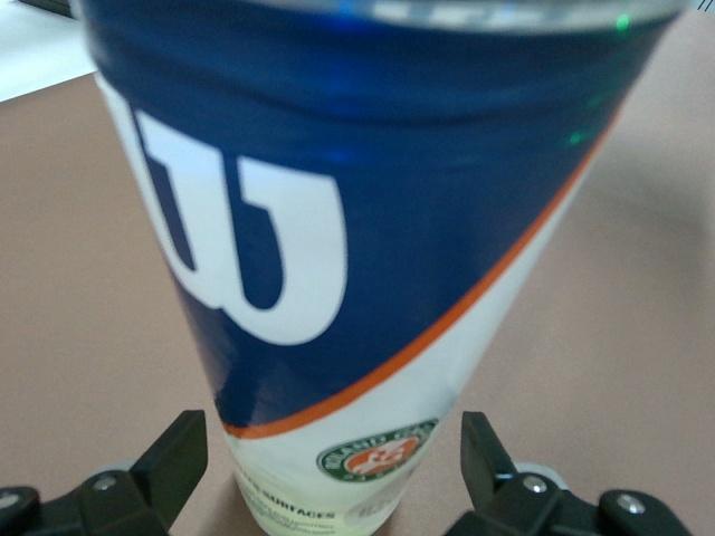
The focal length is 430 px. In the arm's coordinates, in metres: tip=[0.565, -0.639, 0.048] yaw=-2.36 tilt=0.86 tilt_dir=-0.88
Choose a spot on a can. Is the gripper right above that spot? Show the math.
Can: pixel (335, 257)
Spot straight below the gripper: (333, 436)
Error right in the image ≈ -0.005 m
Error up in the image ≈ -0.012 m (as if seen from straight overhead; perspective puts the point's pixel above the landing spot)
Image right, in the arm's axes = (cos(yaw), sin(yaw)) = (cos(-2.36), sin(-2.36)) = (-0.710, -0.704)
Image up, in the arm's axes = (-sin(yaw), cos(yaw)) = (0.704, -0.710)
Move = error right × image right + error up × image up = -0.005 × (-0.710, -0.704) + (-0.012) × (0.704, -0.710) = (-0.005, 0.012) m
Target = tip + move = (0.565, -0.639) + (-0.005, 0.012) = (0.560, -0.627) m
Length of the move = √((-0.005)² + 0.012²) = 0.013 m
Lined up (within 0.02 m)? 0.013 < 0.02, so yes
